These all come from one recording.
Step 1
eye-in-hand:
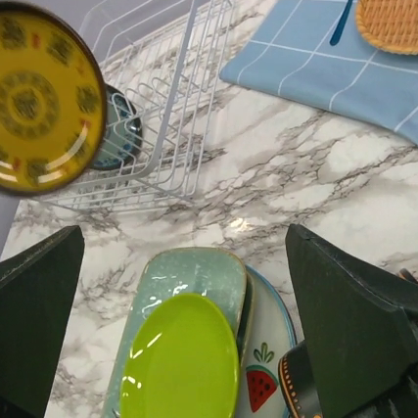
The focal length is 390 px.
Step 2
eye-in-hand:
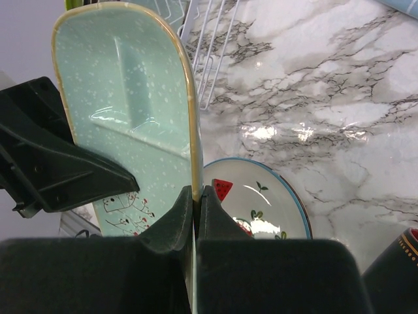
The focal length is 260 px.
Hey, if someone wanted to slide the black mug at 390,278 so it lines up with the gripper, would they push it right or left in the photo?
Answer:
left
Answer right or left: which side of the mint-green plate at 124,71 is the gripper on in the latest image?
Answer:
right
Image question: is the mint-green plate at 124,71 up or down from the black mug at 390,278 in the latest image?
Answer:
up
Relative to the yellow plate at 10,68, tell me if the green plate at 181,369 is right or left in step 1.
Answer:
right
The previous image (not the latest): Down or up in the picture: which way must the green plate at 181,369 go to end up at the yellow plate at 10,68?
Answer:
up
